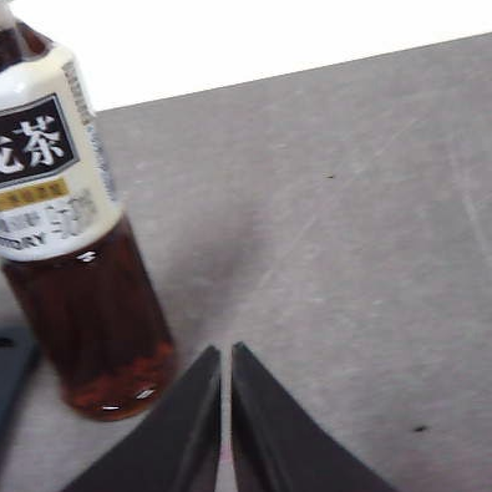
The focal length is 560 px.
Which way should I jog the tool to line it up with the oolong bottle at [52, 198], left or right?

left

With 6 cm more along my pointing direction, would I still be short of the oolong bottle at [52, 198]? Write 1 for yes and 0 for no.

1

